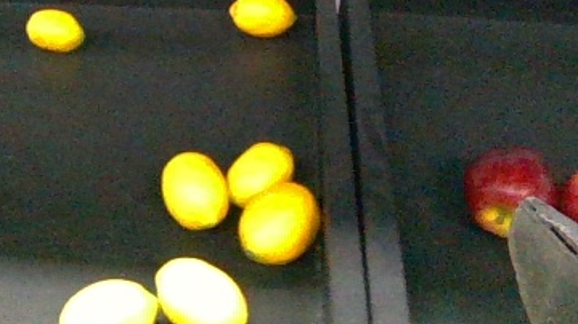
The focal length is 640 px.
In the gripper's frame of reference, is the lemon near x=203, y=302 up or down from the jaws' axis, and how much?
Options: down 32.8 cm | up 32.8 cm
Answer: down 32.8 cm
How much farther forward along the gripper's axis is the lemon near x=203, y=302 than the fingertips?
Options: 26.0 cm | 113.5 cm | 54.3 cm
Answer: 26.0 cm
